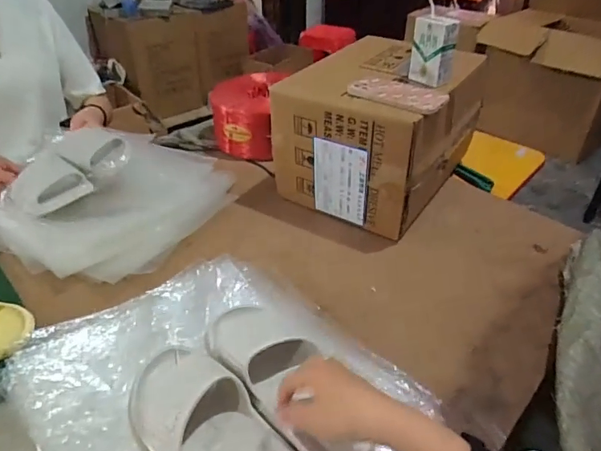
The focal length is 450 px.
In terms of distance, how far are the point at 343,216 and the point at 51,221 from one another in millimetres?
503

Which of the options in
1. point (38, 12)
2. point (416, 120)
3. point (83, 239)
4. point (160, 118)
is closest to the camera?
point (416, 120)

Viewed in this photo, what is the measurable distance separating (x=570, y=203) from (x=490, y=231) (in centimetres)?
114.9

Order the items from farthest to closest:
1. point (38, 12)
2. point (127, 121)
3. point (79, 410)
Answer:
point (127, 121)
point (38, 12)
point (79, 410)

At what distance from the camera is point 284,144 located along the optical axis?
0.831 meters

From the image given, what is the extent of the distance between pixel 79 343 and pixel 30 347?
0.167 feet

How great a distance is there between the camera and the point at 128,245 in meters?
0.785

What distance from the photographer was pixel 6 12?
3.248 ft

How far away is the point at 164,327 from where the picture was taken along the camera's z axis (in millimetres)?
597

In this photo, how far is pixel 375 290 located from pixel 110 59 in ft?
6.229

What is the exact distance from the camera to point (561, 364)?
553 millimetres

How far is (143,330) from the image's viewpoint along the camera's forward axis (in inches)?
23.33

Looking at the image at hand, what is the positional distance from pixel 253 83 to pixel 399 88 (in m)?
0.449

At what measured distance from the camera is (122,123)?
1.929 metres

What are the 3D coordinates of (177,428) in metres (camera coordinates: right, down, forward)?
(-0.123, 0.204, 0.459)

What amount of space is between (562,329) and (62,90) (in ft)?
3.787

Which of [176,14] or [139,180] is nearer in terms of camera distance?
[139,180]

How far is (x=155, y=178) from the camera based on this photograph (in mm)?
856

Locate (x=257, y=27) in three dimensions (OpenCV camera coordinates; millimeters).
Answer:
(-229, -1076, 2468)

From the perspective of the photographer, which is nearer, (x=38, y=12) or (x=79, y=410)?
(x=79, y=410)

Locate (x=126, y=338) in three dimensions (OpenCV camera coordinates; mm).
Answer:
(-220, 143, 583)

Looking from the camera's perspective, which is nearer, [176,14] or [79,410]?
[79,410]

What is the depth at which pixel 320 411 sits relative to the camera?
0.393 m
